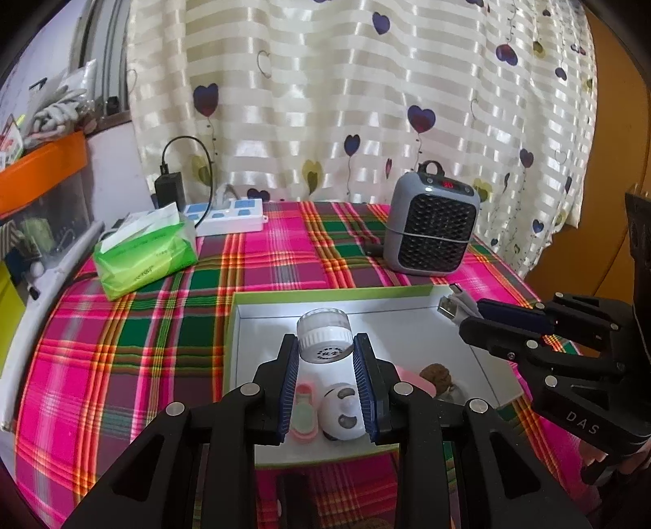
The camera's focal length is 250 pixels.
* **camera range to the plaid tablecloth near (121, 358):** 171 mm
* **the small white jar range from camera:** 110 mm
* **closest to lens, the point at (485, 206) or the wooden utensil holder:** can't see any wooden utensil holder
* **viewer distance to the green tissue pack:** 243 mm
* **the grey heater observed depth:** 273 mm
